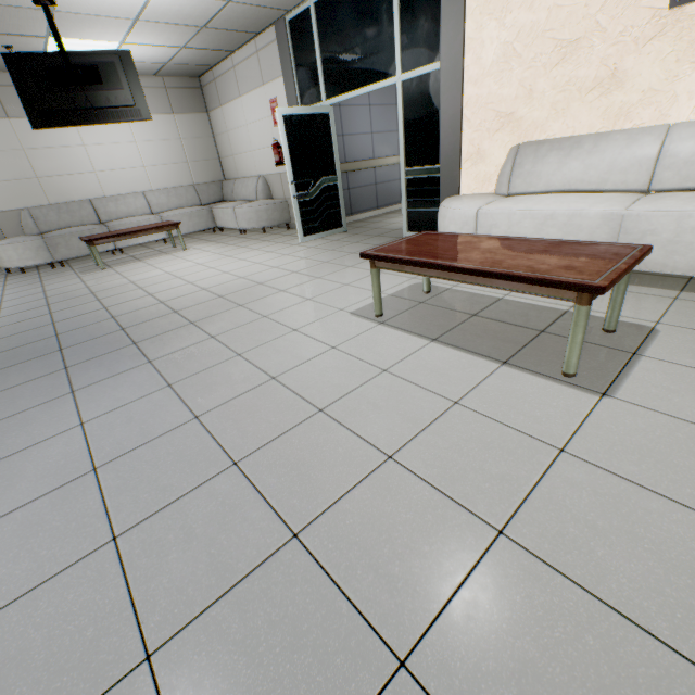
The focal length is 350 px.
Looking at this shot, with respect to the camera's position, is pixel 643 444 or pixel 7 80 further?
pixel 7 80

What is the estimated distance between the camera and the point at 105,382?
243cm

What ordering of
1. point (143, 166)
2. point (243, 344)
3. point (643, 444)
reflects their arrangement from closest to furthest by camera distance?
1. point (643, 444)
2. point (243, 344)
3. point (143, 166)

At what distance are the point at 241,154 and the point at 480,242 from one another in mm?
7613

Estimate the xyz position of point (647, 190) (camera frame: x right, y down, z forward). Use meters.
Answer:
(2.53, -1.32, 2.93)

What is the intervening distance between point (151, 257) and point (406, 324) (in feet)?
19.4

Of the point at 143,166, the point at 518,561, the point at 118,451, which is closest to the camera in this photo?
the point at 518,561

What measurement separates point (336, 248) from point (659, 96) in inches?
149

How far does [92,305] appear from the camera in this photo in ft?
13.7

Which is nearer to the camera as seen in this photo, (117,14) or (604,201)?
(604,201)

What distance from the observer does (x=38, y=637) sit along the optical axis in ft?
3.46

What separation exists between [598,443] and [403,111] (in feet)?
15.9

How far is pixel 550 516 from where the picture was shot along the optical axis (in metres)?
1.20

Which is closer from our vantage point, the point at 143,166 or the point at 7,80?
the point at 7,80

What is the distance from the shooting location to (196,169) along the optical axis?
868cm

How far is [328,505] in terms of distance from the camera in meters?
1.34

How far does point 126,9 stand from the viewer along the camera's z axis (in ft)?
15.2

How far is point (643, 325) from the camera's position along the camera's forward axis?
224 centimetres

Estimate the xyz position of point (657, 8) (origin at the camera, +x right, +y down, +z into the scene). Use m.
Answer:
(2.40, -2.63, 2.70)

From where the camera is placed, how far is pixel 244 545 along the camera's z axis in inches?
48.7

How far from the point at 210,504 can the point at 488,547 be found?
3.46 feet

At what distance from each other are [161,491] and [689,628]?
1.79m

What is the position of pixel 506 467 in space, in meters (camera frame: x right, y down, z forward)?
(0.64, 0.48, 1.40)
